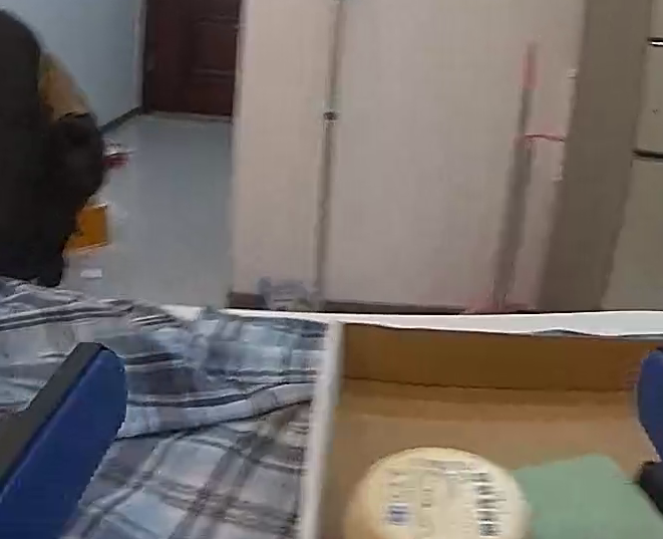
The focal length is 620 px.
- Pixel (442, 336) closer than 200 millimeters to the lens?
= Nope
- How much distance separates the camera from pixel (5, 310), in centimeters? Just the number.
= 34.9
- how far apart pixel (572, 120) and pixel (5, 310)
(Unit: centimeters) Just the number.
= 161.1
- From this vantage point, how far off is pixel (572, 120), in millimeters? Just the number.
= 1619
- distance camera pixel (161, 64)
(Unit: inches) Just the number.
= 165.4
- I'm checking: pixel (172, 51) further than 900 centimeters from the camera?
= Nope
